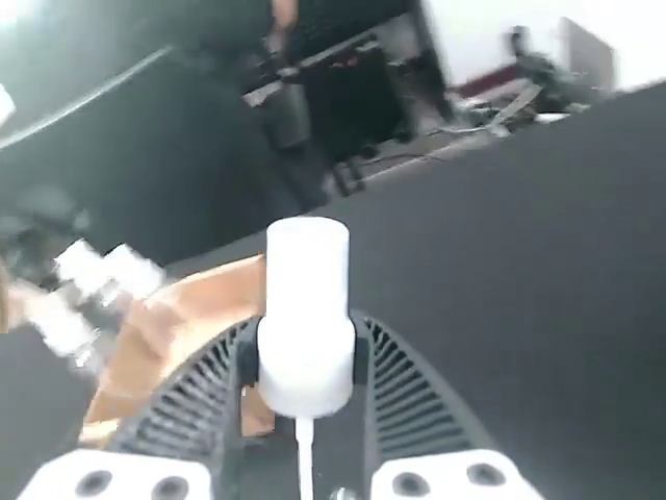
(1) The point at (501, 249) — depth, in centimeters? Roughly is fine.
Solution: 37
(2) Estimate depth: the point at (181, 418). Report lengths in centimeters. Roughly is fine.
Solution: 9
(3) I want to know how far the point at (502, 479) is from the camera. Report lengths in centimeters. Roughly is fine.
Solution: 8
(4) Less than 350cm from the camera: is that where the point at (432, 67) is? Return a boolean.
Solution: True
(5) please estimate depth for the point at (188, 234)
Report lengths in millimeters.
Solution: 769
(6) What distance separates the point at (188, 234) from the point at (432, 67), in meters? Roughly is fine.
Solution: 1.02
